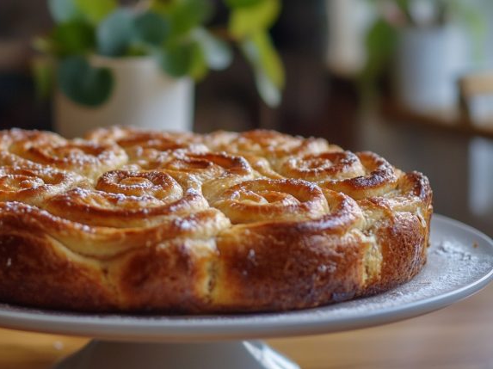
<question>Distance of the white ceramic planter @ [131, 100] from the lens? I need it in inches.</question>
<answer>39.5</answer>
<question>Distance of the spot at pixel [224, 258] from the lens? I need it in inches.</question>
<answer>26.0</answer>
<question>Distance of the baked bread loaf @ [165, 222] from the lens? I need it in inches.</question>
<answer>26.1</answer>
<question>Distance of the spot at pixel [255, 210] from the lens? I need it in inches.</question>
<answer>26.5</answer>
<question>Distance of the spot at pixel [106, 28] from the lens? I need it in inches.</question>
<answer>38.9</answer>
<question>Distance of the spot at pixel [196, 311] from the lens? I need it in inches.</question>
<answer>25.8</answer>
